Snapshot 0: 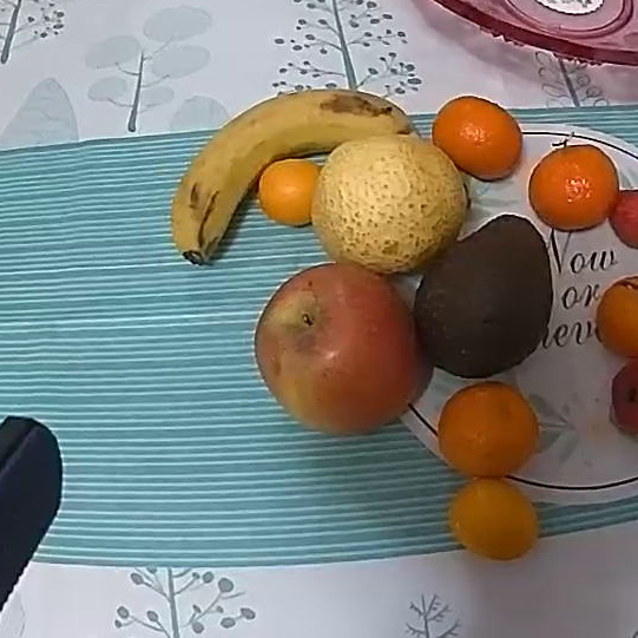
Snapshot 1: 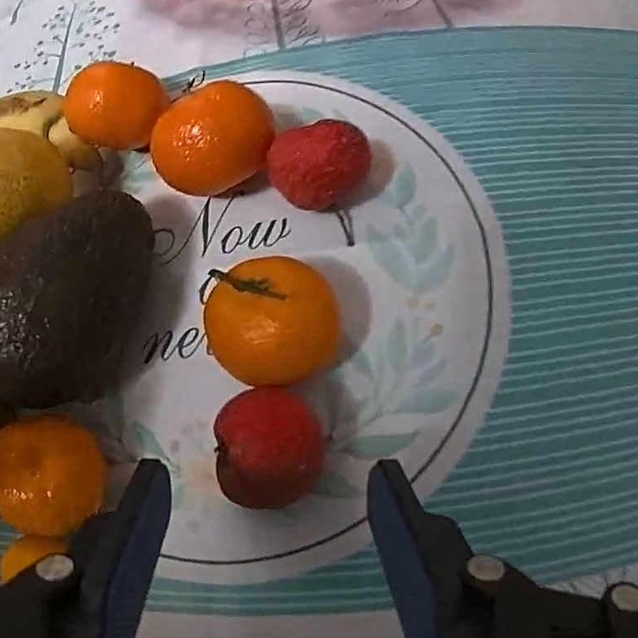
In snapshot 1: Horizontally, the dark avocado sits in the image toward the left.
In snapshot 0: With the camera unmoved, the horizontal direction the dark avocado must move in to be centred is left.
